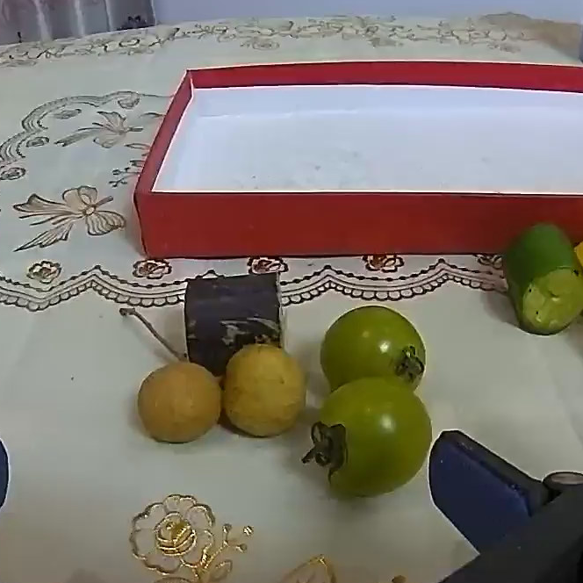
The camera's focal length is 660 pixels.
Prompt: Who is nearer to the camera, the green tomato at pixel (374, 424) or the red-rimmed white tray?
Response: The green tomato at pixel (374, 424) and the red-rimmed white tray differ in depth, and the closer of them is the green tomato.

Prompt: Verify: width of the green tomato at pixel (374, 424) > 16 mm?
Response: Yes

